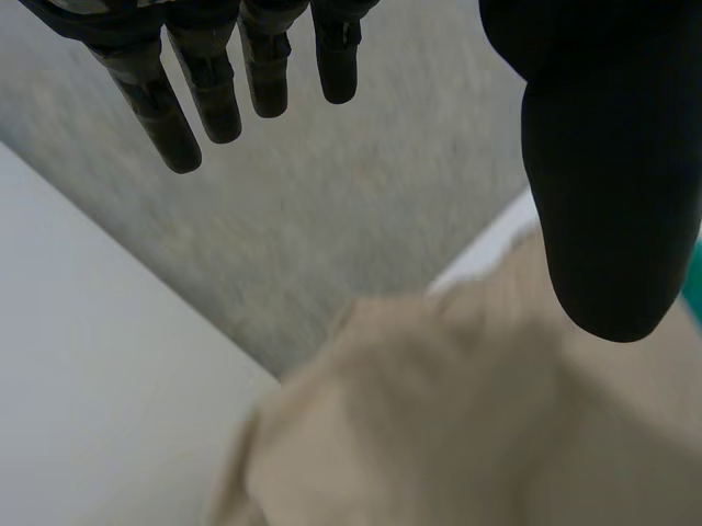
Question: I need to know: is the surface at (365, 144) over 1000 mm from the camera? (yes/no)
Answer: no

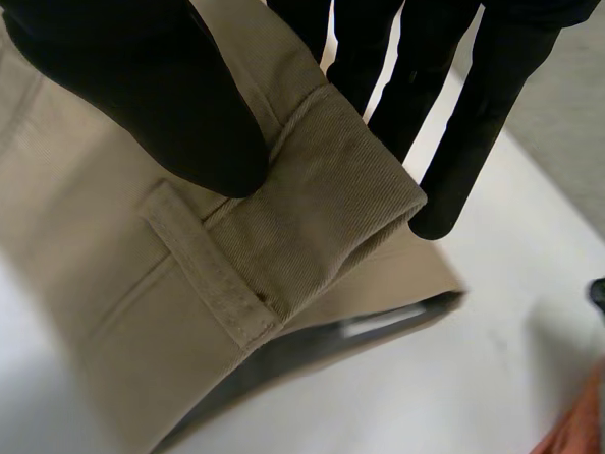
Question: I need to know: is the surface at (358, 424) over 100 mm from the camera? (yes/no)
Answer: yes

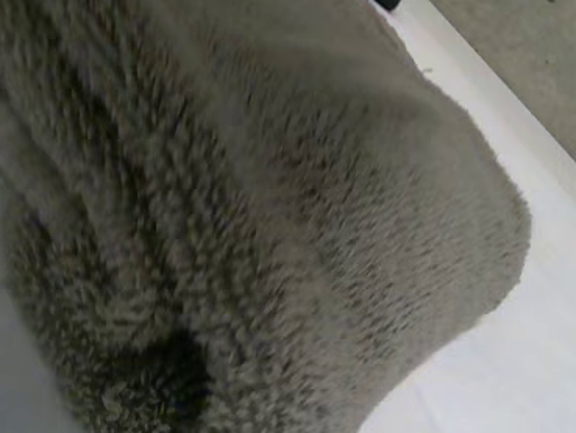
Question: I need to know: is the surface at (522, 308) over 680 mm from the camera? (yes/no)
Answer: no

